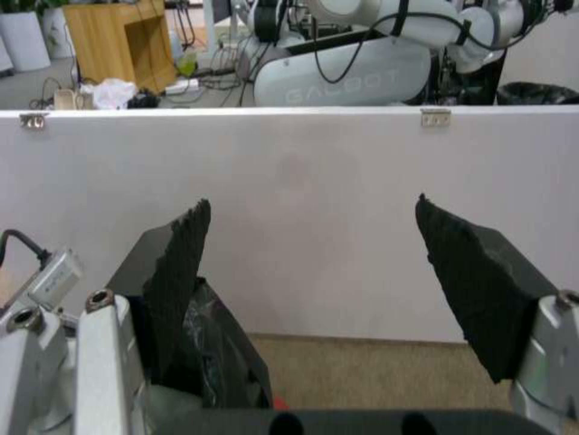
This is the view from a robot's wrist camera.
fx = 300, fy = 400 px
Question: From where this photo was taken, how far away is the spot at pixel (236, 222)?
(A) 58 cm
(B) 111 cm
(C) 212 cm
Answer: (A) 58 cm

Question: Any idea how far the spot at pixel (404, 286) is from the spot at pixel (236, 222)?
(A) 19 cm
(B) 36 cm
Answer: (B) 36 cm

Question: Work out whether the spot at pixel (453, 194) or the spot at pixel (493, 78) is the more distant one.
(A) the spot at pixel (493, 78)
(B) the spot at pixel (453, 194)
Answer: (A) the spot at pixel (493, 78)

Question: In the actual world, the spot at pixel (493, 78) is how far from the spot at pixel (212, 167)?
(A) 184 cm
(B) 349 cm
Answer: (A) 184 cm

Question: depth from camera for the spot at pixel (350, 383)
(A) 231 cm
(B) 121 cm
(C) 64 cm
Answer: (C) 64 cm

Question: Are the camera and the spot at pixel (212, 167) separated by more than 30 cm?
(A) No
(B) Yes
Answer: (B) Yes

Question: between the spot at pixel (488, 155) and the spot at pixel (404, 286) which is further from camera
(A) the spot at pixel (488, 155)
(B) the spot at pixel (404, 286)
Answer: (B) the spot at pixel (404, 286)

